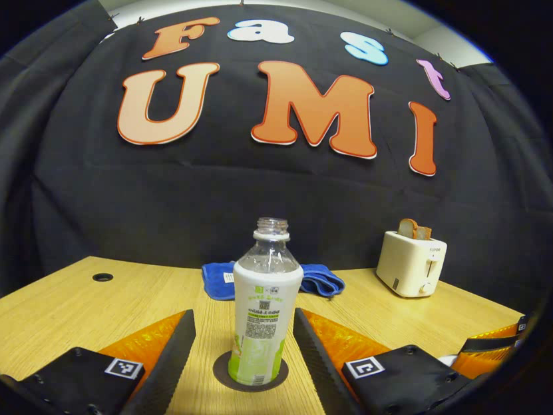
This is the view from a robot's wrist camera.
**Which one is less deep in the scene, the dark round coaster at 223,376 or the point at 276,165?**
the dark round coaster at 223,376

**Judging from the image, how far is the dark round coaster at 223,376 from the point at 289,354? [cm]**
about 9.7 cm

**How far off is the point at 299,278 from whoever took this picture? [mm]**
about 152 mm

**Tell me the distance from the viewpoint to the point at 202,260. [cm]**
about 53.5 cm

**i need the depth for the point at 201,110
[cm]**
about 48.8 cm

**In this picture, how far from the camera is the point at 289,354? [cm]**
about 22.2 cm

